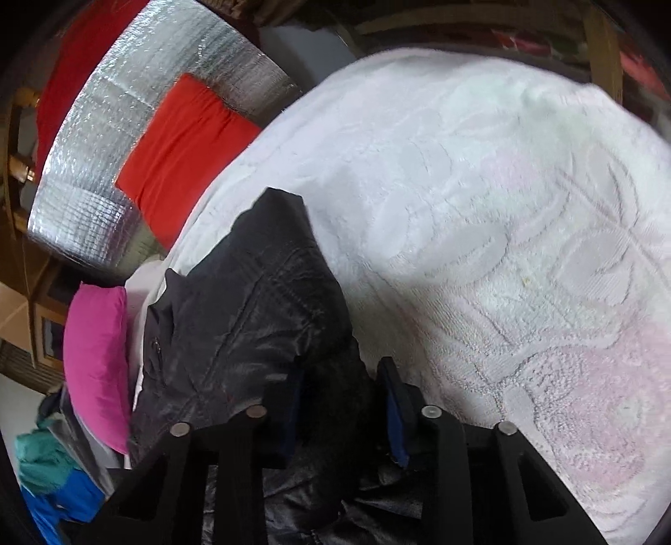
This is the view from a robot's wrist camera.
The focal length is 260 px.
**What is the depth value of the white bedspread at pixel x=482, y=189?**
11.6 cm

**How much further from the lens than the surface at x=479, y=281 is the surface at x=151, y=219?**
43.5 cm

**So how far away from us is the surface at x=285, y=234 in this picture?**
12.6 cm

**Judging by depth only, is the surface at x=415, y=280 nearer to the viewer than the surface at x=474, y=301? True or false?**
False

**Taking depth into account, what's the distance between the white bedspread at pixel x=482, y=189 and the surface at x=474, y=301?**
6.4 cm

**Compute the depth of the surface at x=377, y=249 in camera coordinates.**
14.5 cm

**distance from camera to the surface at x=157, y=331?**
27.9 cm

